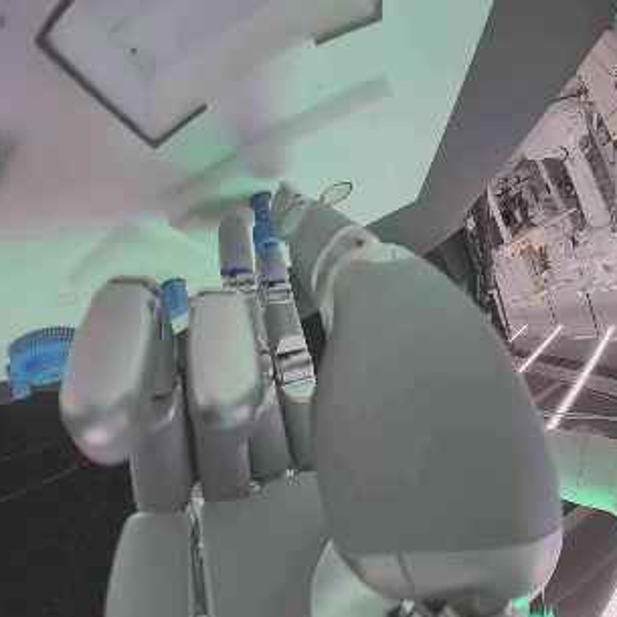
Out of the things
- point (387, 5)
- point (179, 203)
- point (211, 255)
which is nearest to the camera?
point (387, 5)

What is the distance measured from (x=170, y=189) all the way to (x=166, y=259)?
0.052 metres

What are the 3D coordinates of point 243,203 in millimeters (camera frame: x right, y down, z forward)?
(-34, -43, 135)

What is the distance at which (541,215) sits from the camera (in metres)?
2.317

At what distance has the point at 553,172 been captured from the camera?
206.8 centimetres

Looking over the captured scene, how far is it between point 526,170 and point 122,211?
3550 millimetres

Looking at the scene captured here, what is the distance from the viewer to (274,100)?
0.289ft

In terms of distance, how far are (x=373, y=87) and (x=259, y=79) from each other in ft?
0.170

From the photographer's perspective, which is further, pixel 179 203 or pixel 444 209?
pixel 444 209

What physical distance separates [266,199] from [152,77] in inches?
3.29

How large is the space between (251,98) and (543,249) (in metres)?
3.700

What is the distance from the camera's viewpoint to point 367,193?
191 millimetres

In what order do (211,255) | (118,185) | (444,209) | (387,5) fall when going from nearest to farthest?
1. (387,5)
2. (118,185)
3. (211,255)
4. (444,209)

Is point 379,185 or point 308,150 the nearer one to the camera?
point 308,150

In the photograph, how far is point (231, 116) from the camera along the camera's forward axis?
87mm

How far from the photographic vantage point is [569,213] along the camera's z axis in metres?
2.034

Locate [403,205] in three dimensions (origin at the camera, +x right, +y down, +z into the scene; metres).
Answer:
(0.092, -0.082, 0.249)

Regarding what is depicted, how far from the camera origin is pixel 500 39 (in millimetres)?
87

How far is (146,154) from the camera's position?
85 mm

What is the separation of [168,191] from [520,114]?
26.0 cm

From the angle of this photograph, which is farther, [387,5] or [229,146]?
[229,146]

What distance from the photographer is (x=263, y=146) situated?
106 mm

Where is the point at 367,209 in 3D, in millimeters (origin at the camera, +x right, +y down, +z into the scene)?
(48, -66, 218)
